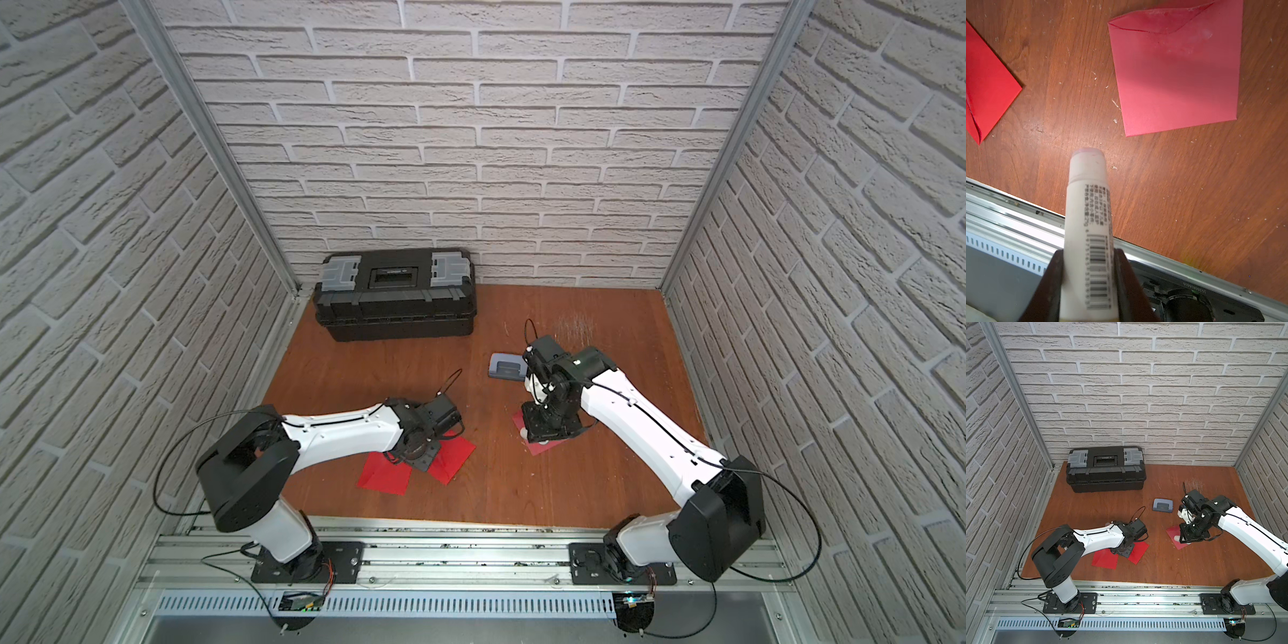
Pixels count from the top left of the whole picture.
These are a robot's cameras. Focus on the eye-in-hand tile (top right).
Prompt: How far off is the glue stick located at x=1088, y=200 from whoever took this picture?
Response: About 8.4 centimeters.

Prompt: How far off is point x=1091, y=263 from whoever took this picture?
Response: About 7.1 centimeters.

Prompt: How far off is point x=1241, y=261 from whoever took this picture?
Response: About 26.8 centimeters.

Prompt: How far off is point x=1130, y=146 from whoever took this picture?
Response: About 21.4 centimeters.

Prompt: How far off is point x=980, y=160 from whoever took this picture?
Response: About 23.2 centimeters.

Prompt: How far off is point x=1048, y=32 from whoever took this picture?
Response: About 17.1 centimeters.

